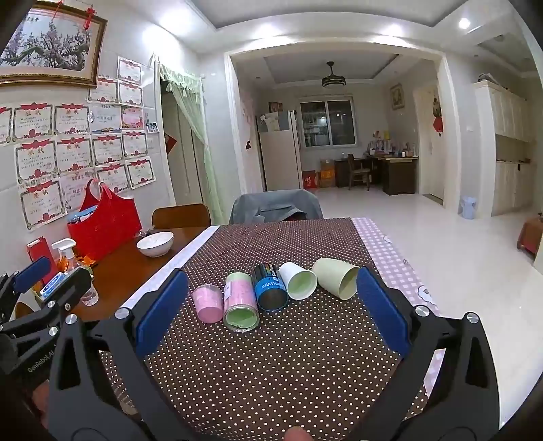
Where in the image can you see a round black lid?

can't see any round black lid

Point <420, 92>: less than 100 centimetres from camera? Return a boolean.

false

Find a matte cream cup and give the pixel.

<338, 277>

